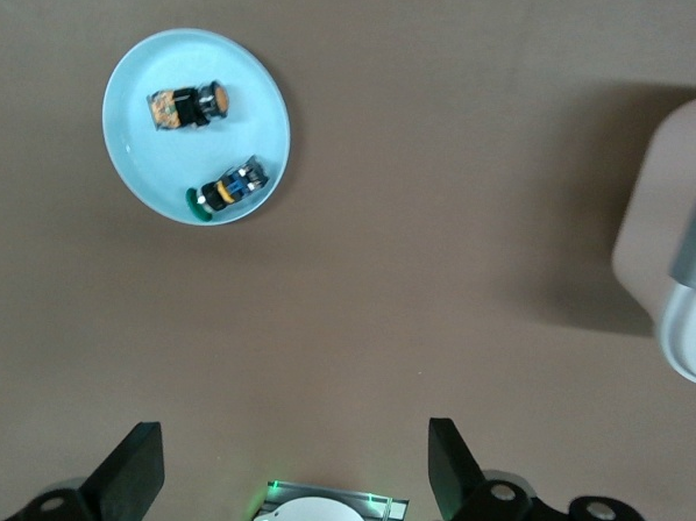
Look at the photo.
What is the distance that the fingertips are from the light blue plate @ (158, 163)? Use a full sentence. The distance separating the light blue plate @ (158, 163) from the fingertips is 37.4 cm.
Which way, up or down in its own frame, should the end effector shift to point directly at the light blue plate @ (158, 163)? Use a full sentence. For pointing at the light blue plate @ (158, 163), the required vertical shift in the gripper frame is up.
